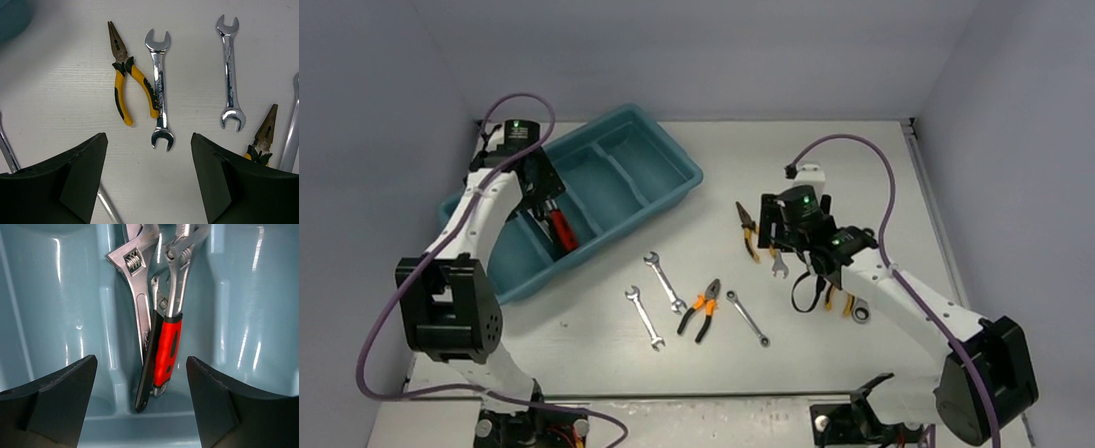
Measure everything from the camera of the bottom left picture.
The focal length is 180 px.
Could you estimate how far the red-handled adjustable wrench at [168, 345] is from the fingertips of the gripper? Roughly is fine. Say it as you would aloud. eight centimetres
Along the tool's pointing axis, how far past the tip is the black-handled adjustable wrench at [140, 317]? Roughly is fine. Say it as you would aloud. eight centimetres
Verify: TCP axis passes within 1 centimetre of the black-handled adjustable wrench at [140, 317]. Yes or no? no
